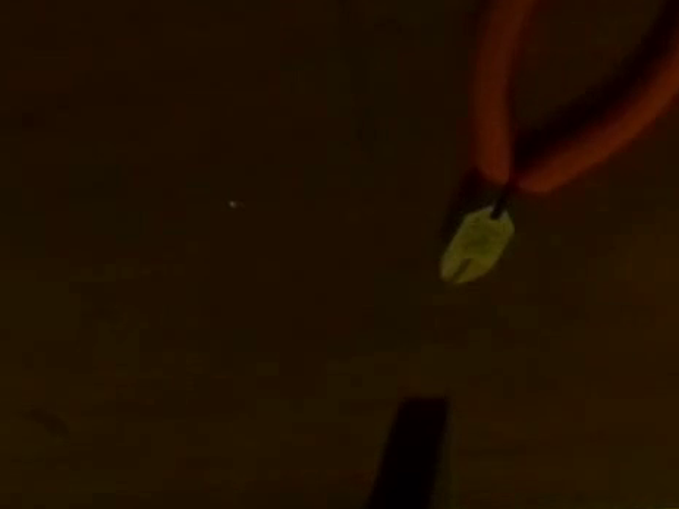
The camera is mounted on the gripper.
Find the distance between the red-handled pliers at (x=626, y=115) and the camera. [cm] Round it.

That's 25 cm.

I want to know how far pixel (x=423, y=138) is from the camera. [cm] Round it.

About 28 cm from the camera.

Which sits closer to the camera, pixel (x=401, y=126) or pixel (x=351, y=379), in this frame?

It looks like pixel (x=401, y=126) is nearer.

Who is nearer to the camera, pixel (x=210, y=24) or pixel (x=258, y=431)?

Pixel (x=210, y=24) is closer.

